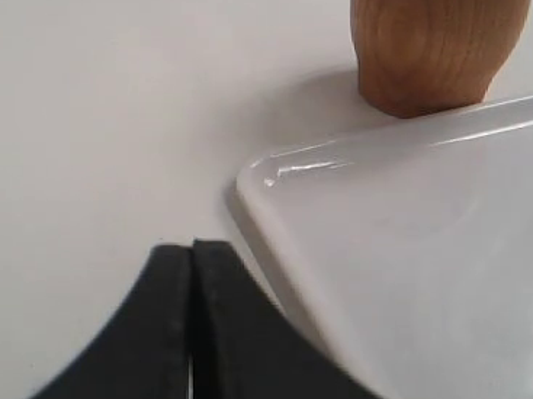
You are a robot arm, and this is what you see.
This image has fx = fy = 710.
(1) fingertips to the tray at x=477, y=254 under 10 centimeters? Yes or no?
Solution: No.
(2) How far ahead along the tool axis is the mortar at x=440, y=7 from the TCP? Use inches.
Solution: 10.1 inches.
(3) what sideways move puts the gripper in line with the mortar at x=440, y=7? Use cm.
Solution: Right 12.7 centimeters.
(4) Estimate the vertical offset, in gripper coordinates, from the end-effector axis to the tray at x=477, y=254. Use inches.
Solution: Down 3.8 inches.
